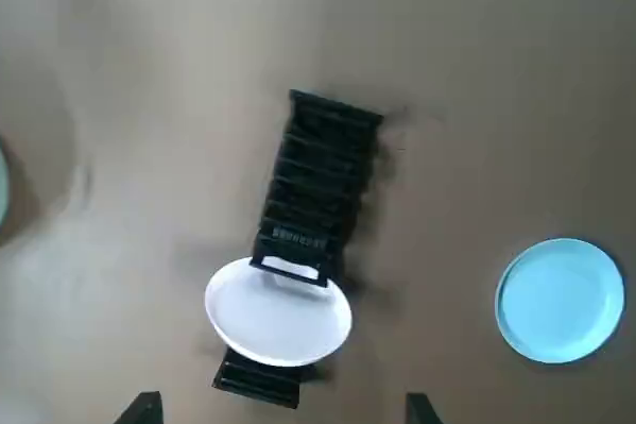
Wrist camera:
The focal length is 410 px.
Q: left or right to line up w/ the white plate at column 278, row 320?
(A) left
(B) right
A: (A)
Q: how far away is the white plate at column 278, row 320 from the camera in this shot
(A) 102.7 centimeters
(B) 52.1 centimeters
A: (B)
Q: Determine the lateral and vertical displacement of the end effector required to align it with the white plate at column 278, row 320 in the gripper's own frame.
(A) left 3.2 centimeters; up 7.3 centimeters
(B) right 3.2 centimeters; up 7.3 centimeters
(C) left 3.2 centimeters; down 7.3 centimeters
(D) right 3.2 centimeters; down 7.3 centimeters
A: (C)
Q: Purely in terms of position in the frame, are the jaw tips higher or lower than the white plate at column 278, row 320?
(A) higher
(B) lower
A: (B)
